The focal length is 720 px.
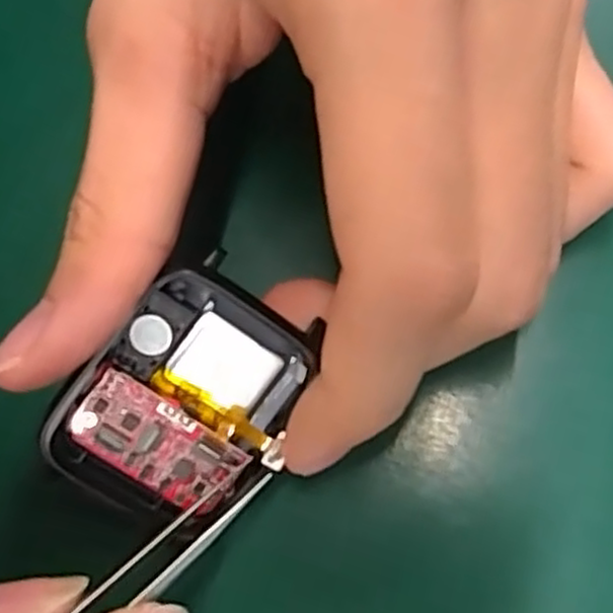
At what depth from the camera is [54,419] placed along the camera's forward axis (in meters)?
0.128

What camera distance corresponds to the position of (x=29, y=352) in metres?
0.118

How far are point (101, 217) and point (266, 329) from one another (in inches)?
1.33

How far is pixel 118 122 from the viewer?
0.120m

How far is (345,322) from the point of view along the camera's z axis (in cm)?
10.1

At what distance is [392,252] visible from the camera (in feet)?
0.302

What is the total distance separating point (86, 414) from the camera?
0.430 ft

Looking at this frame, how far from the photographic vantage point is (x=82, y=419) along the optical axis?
13.1cm

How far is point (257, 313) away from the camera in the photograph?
5.08 inches

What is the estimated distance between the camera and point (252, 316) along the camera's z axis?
129 millimetres

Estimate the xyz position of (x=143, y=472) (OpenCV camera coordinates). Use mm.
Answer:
(-28, 28, 134)

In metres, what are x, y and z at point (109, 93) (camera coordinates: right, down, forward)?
(-0.032, -0.036, 0.121)

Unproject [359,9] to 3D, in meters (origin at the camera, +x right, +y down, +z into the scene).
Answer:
(0.007, -0.037, 0.085)
